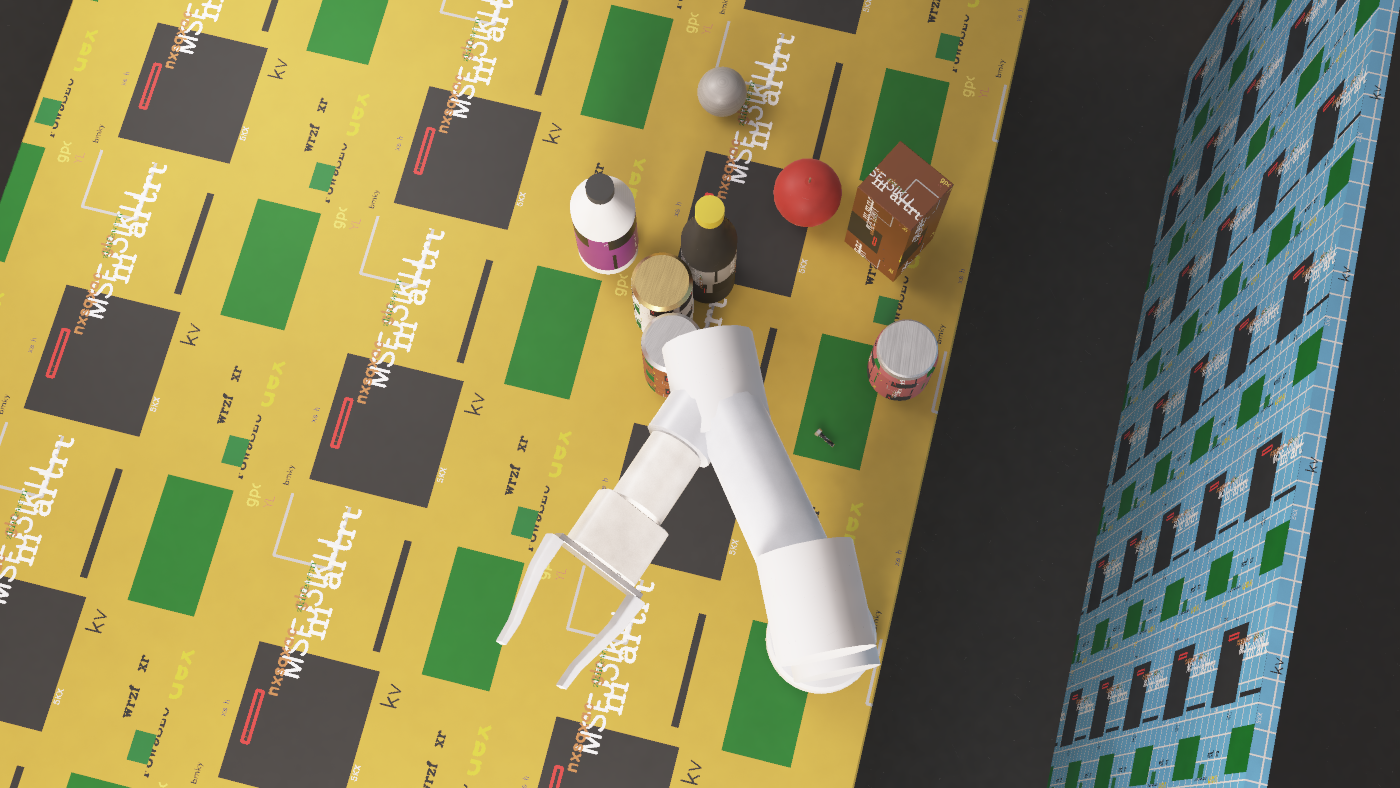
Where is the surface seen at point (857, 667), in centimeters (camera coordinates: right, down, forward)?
(15.7, 27.2, 180.6)

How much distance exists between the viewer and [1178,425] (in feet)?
7.399

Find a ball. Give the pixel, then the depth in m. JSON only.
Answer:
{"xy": [722, 91], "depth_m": 2.051}

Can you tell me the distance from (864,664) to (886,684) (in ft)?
2.653

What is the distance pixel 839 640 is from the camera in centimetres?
156.0

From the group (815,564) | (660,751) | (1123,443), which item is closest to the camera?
(815,564)

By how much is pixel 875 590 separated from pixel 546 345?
0.456 metres

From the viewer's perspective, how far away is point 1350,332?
8.893 ft

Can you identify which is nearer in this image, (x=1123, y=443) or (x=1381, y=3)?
(x=1381, y=3)

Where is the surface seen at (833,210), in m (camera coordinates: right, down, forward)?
(0.149, -0.205, 2.028)

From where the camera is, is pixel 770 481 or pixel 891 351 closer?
pixel 770 481

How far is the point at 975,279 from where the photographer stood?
2.730 m

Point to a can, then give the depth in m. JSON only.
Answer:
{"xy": [661, 288], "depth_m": 1.925}

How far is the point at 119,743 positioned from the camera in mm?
1930

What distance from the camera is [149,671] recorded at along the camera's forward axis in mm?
1948

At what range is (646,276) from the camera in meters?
1.928

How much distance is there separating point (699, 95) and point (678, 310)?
28.6 centimetres

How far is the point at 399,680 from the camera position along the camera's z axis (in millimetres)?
1947

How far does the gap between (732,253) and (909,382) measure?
0.772 ft
